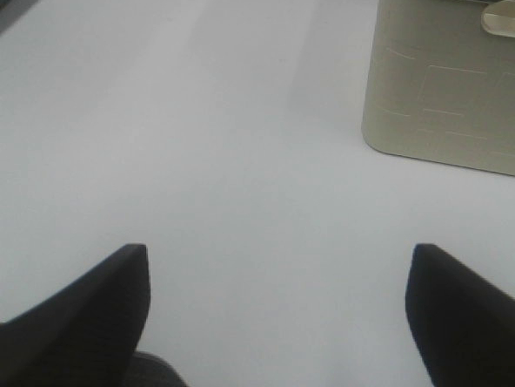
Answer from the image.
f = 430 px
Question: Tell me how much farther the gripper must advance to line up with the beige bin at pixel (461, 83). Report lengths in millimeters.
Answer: The beige bin at pixel (461, 83): 270 mm.

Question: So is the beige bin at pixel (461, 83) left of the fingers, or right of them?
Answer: Right, I think.

